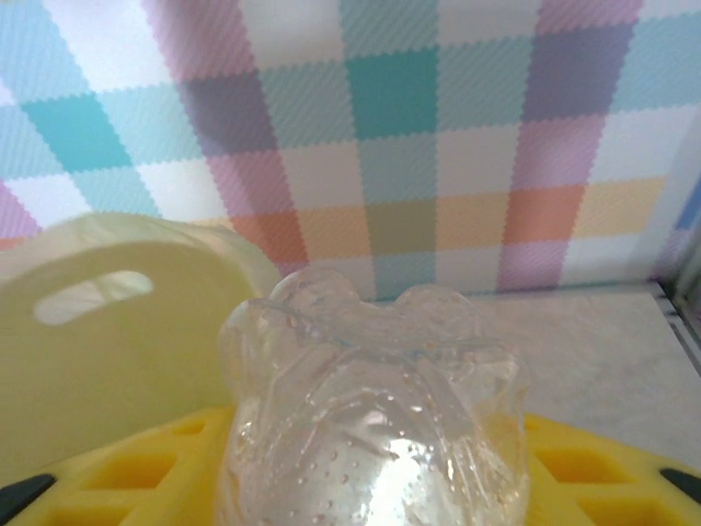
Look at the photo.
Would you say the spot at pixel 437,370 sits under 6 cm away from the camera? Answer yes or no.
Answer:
No.
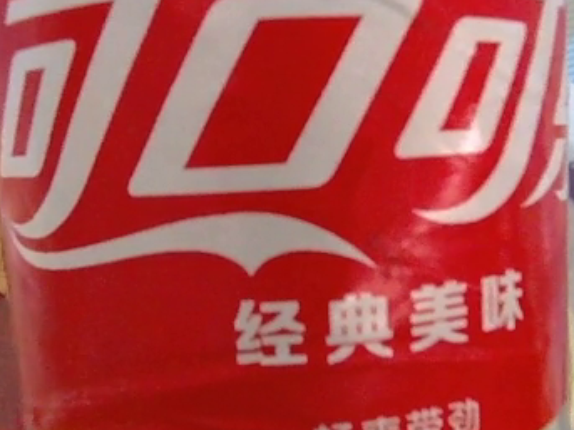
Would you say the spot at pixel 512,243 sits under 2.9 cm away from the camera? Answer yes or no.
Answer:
No.
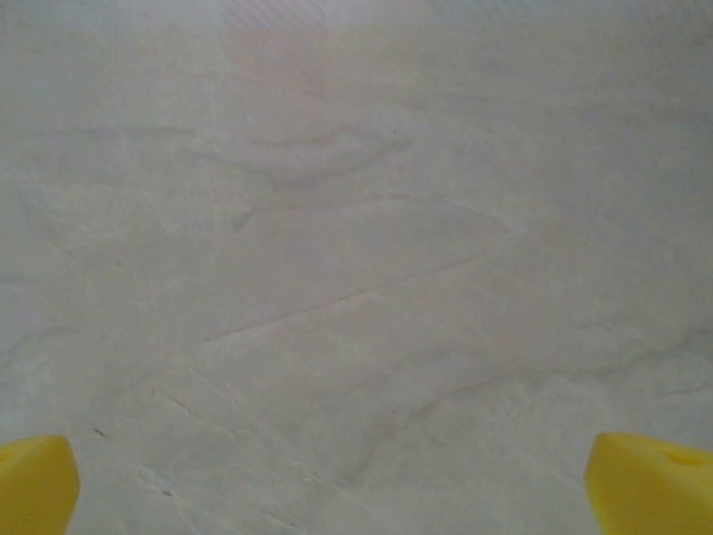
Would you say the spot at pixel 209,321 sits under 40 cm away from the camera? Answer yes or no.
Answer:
Yes.
